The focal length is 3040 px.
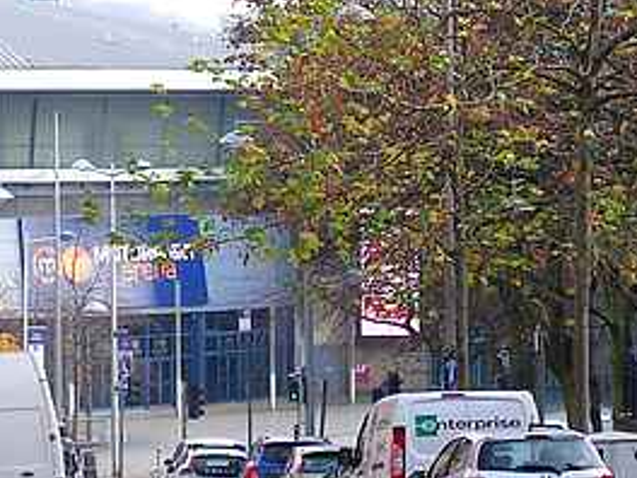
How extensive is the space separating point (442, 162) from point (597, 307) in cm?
1027

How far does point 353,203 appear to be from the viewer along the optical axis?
3900 cm

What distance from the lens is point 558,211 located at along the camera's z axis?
4062cm

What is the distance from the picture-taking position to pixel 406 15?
39676 mm

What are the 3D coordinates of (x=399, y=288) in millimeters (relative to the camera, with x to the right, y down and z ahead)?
(1286, 786, 48446)

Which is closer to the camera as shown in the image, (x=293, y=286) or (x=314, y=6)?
(x=314, y=6)

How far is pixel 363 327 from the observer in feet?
234

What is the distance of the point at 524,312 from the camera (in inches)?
1929

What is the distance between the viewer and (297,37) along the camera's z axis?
3964cm

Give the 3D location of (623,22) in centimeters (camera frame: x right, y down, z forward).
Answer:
(386, -273, 3845)

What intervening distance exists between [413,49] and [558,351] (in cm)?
1133

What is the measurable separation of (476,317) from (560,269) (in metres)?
9.22

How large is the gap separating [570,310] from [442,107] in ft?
29.5

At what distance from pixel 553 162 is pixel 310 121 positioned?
400cm

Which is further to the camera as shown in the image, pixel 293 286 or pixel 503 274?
pixel 293 286

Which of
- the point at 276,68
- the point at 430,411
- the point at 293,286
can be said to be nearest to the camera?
the point at 430,411

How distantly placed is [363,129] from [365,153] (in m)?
0.51

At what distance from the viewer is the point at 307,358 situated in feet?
234

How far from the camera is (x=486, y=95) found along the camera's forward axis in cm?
3833

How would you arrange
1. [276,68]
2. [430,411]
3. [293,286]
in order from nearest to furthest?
[430,411]
[276,68]
[293,286]

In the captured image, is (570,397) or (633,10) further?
(570,397)

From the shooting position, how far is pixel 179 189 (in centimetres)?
4133

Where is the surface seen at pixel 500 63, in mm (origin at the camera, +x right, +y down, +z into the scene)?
(2285, -2194, 38137)
